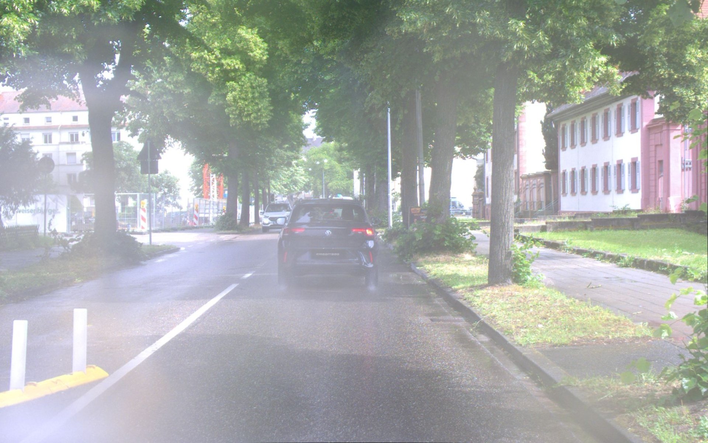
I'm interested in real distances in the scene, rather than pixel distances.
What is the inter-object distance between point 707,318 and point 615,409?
36.8 inches

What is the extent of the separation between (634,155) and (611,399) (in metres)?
57.6

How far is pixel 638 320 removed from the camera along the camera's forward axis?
44.9ft

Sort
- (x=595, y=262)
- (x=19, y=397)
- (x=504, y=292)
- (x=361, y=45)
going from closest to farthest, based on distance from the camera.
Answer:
(x=19, y=397)
(x=504, y=292)
(x=595, y=262)
(x=361, y=45)

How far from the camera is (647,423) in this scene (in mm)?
7969

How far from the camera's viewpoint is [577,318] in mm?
14094

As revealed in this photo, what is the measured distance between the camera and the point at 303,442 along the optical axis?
7.86m

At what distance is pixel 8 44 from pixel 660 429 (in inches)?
519

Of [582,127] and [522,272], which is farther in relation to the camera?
[582,127]

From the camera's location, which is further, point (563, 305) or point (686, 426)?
point (563, 305)

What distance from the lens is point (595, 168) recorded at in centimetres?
7614

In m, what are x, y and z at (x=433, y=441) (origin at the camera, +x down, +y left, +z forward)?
(1.38, -0.51, 7.86)

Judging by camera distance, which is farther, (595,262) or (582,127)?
(582,127)

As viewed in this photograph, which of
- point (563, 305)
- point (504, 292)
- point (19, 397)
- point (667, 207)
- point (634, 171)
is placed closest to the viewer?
point (19, 397)

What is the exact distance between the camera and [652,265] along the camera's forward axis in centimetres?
2398

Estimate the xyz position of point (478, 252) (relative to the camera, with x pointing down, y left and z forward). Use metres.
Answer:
(0.81, -2.92, 29.03)

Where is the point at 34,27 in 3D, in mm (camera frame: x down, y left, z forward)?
(-2652, 4470, 17832)

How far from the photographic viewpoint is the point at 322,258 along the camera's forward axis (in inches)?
823

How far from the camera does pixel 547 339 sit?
12.4m

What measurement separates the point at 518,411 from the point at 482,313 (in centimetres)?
715

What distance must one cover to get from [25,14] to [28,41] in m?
1.46

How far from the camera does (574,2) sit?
18.2 meters

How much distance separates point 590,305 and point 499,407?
6.44 m
